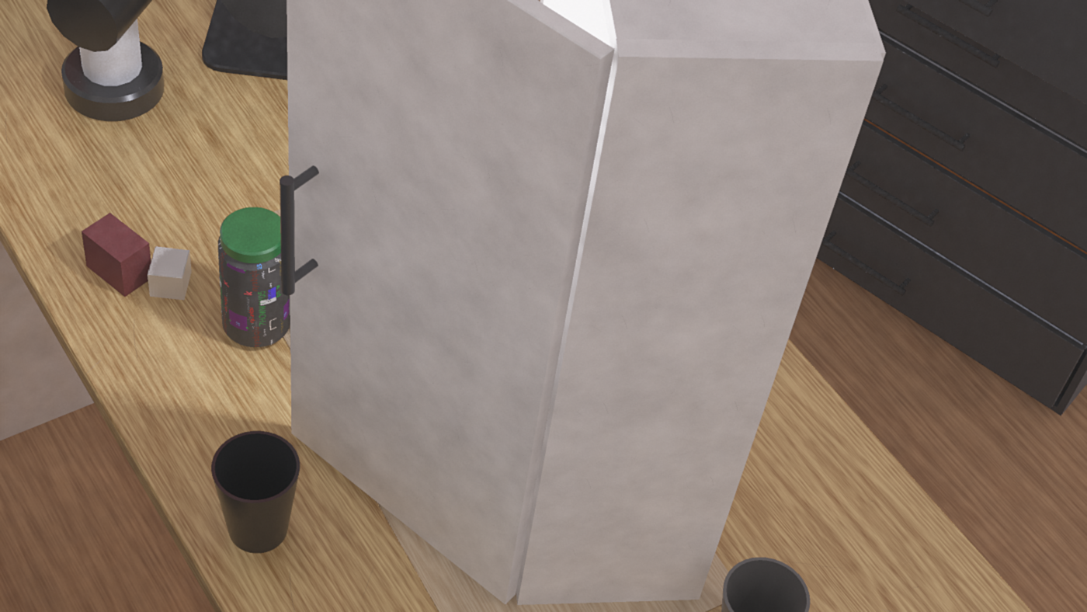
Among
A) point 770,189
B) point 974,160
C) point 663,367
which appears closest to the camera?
point 770,189

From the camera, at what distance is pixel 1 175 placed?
5.810ft

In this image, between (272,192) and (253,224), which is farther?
(272,192)

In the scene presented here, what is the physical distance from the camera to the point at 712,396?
129.1cm

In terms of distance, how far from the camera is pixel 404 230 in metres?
1.265

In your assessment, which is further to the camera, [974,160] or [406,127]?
[974,160]

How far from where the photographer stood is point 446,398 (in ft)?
4.474

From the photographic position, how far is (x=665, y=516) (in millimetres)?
1415

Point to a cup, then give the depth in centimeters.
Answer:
[256, 478], 151.6 centimeters

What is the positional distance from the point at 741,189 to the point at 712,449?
29.8 cm

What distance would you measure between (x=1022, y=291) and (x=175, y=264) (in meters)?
1.462

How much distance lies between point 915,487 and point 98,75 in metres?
0.951

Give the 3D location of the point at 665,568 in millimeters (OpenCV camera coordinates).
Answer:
(106, 229, 1480)

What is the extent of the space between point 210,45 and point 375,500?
25.05 inches

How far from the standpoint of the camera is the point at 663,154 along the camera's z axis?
1084 millimetres

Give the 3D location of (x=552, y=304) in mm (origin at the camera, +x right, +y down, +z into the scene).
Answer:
(6, -1, 1192)

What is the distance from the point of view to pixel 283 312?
64.38 inches

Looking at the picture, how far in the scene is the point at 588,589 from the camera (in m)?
1.495
